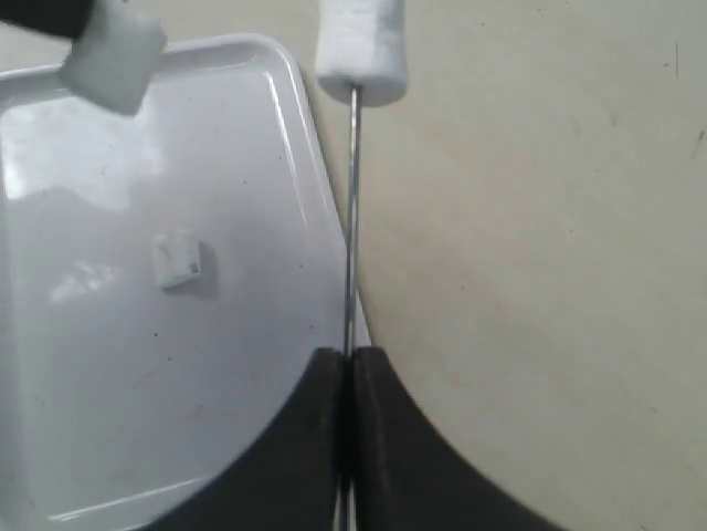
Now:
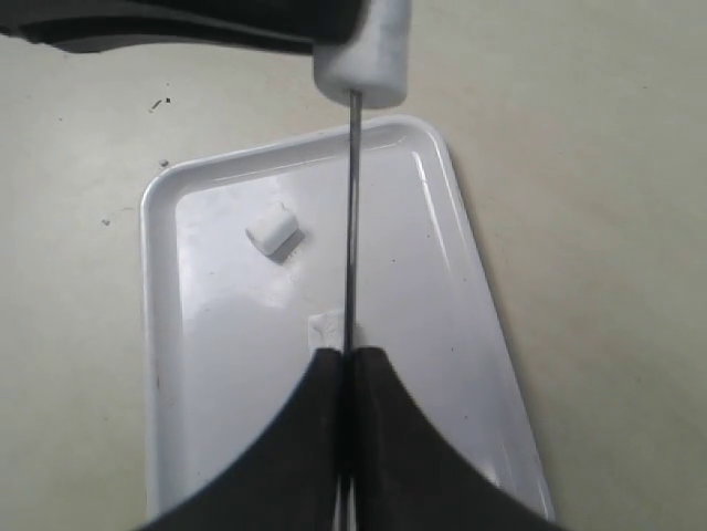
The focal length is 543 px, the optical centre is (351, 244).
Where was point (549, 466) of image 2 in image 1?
hidden
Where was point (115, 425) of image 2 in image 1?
out of view
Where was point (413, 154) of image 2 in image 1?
[266, 74]
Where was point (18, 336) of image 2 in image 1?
out of view
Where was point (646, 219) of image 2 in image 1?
[479, 148]
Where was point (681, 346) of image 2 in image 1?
[500, 260]
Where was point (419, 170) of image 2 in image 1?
[271, 93]
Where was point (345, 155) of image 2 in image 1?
[196, 73]
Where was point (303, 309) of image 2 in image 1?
[148, 230]
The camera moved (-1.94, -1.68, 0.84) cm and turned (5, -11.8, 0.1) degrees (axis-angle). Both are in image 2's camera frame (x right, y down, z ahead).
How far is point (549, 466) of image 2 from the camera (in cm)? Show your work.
In image 1: hidden, so can't triangulate
Estimated depth ≈ 26.7 cm
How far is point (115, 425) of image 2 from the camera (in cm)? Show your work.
In image 1: out of view, so can't triangulate
Estimated depth ≈ 28.6 cm
